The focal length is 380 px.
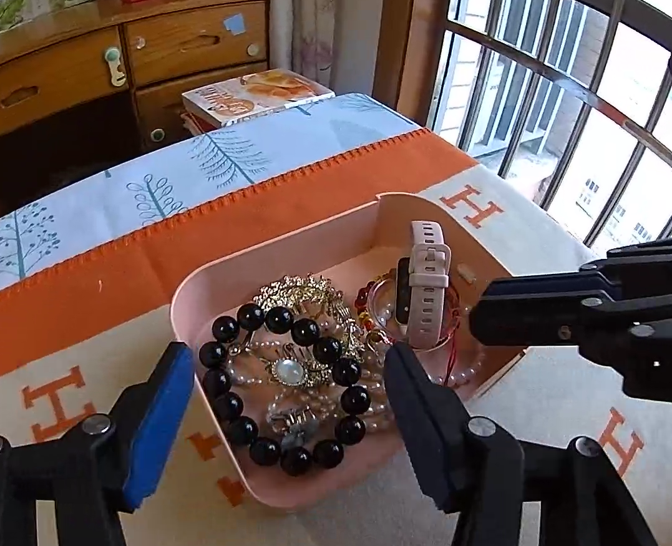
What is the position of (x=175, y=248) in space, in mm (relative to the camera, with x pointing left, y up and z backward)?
(113, 17, -256)

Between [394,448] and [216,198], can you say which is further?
[216,198]

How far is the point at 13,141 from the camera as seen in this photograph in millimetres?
673

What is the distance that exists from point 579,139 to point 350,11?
56.6 centimetres

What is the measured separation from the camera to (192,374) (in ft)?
0.359

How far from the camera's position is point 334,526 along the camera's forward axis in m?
0.157

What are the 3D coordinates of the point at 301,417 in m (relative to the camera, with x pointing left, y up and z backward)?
(0.016, -0.072, -0.180)

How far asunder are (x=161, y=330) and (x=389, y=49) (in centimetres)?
75.1

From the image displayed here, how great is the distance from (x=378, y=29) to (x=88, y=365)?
2.674ft

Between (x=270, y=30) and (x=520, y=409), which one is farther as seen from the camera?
(x=270, y=30)

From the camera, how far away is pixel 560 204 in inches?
25.58

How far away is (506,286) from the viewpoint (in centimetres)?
14.6

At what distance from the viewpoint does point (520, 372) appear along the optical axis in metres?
0.221

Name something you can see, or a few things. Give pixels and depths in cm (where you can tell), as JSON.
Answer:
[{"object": "pink smartwatch", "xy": [427, 286], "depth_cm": 18.3}, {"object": "black bead bracelet", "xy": [287, 386]}, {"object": "pink tray", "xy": [274, 485], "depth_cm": 16.3}, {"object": "gold ornament", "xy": [299, 292], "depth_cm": 22.9}]

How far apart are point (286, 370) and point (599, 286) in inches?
5.97

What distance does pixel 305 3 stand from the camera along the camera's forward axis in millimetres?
732

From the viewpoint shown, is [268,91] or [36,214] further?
[268,91]

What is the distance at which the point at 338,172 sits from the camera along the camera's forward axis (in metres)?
0.330
